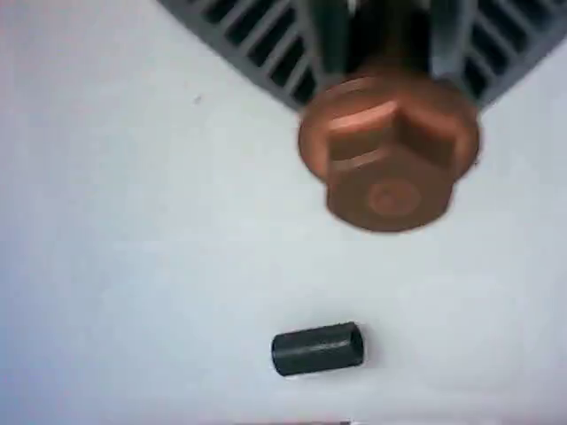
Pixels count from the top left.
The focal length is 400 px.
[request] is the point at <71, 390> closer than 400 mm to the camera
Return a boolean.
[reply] true
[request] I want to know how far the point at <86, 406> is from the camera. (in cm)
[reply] about 26.3 cm
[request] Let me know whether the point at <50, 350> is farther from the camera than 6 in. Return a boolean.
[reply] true
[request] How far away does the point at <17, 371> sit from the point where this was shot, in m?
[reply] about 0.258 m
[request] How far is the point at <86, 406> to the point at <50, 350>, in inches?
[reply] about 1.7 in
